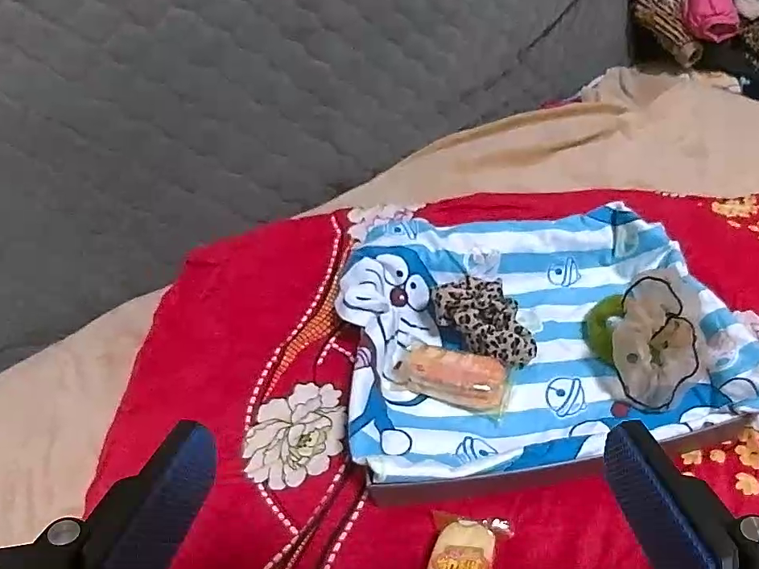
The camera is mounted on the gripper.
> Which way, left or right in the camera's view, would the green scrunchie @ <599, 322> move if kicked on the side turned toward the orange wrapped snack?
right
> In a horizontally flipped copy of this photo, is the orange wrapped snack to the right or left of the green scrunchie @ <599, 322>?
right
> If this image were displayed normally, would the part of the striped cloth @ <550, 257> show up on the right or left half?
right
